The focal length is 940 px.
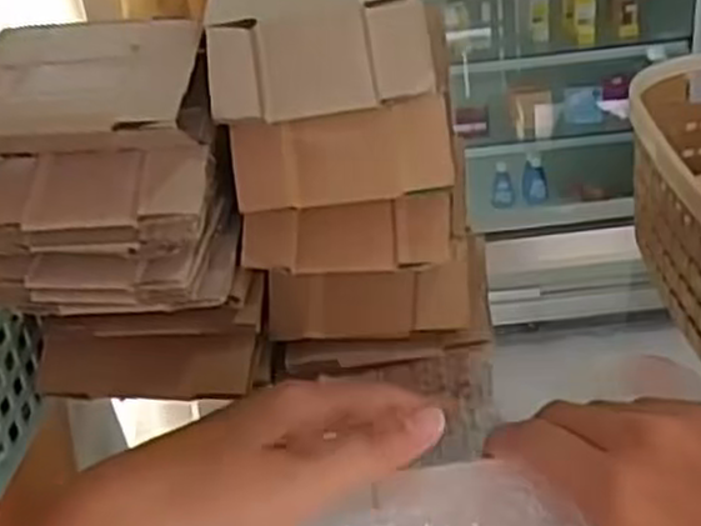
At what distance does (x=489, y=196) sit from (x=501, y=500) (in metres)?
1.714

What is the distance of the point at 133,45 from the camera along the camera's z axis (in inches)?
17.14

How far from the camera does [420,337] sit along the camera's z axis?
45.2cm

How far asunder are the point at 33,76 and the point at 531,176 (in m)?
1.681

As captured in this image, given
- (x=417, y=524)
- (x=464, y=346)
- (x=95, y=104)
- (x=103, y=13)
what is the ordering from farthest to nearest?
1. (x=103, y=13)
2. (x=464, y=346)
3. (x=95, y=104)
4. (x=417, y=524)

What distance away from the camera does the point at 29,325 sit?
1.561 feet

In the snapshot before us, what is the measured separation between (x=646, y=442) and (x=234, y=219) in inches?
9.45

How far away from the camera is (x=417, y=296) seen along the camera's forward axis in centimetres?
45.3

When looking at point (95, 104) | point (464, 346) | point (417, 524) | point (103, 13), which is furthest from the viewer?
point (103, 13)

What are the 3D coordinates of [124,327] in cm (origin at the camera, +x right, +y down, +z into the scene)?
(-10.6, 3.0, 44.1)

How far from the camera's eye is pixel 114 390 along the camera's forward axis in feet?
1.443

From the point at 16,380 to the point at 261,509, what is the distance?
0.203 meters

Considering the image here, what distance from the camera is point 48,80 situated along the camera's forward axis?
417 millimetres

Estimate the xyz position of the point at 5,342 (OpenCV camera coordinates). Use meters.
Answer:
(-0.164, 0.038, 0.449)

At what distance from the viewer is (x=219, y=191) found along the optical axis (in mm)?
459

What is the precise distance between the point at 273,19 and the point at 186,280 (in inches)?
4.93

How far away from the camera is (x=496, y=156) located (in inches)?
78.64

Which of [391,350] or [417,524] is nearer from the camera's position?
[417,524]

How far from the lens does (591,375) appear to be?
2.102 meters

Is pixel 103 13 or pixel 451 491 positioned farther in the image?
pixel 103 13

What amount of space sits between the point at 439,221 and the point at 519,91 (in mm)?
1583

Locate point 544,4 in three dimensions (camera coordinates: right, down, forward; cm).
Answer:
(39.0, -52.1, 186.7)
